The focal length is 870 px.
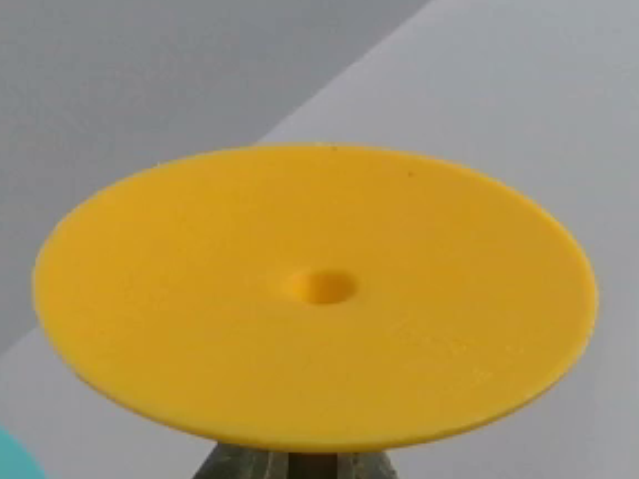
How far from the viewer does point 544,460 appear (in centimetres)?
79.0

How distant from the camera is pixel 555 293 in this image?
0.120 m

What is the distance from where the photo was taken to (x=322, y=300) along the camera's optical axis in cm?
12.7

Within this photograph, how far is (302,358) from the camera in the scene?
0.108 meters

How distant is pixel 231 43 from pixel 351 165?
668 mm

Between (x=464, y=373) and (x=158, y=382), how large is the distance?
0.037 metres

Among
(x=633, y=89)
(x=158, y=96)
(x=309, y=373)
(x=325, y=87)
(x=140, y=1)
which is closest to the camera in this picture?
(x=309, y=373)

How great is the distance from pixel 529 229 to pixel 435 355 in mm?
36

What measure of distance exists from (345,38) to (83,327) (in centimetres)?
80.6

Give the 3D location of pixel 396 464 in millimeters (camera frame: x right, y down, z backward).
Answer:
(74, 219, -824)

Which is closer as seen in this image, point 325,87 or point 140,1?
point 140,1

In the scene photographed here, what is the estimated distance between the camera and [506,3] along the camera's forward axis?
902mm

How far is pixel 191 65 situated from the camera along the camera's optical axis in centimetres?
78.8

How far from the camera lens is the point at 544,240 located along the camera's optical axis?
0.132 metres

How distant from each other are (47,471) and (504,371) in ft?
2.939

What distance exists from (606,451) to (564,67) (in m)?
0.377

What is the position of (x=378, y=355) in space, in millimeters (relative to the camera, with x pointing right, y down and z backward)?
(7, 15, -109)

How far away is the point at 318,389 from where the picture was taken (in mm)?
103

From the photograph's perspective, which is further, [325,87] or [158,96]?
[325,87]

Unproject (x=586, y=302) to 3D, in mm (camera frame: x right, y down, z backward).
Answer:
(37, 9, -118)

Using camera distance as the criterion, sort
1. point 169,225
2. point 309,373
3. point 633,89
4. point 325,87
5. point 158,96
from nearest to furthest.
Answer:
point 309,373 < point 169,225 < point 158,96 < point 633,89 < point 325,87

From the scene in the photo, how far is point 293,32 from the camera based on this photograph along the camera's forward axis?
2.739ft

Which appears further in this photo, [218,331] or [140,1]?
[140,1]
